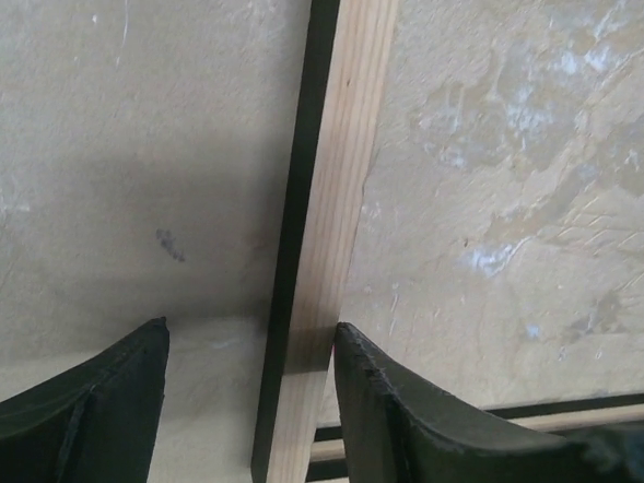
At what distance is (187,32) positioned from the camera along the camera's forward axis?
112mm

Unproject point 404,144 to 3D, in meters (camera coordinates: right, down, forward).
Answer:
(0.024, -0.029, 0.144)

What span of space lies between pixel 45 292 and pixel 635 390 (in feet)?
0.878

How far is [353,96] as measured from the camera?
0.124m

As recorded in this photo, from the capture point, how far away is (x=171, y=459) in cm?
16.9

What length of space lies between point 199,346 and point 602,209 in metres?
0.153

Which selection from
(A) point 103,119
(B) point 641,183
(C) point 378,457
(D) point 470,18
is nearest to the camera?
(C) point 378,457

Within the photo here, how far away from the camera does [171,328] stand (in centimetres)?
14.6

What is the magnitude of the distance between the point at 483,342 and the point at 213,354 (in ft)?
0.355

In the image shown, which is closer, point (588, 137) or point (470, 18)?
point (470, 18)

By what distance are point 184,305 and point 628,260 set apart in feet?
0.572

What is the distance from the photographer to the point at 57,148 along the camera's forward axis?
11.3cm

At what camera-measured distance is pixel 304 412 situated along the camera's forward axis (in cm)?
16.2

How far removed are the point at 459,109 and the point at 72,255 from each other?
0.120 meters

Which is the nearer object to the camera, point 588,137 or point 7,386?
point 7,386

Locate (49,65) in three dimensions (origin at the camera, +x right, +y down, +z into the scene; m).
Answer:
(-0.064, -0.042, 0.105)

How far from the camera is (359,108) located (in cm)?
12.6

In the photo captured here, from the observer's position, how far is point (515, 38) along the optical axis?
0.141 m

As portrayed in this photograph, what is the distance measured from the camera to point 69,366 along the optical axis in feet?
0.458

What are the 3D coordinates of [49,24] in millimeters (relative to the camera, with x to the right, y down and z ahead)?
(-62, -50, 102)

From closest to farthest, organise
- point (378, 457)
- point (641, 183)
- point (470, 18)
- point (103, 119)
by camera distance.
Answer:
1. point (378, 457)
2. point (103, 119)
3. point (470, 18)
4. point (641, 183)

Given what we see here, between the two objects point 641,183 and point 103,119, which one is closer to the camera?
point 103,119

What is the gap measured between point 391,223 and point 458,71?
0.049m
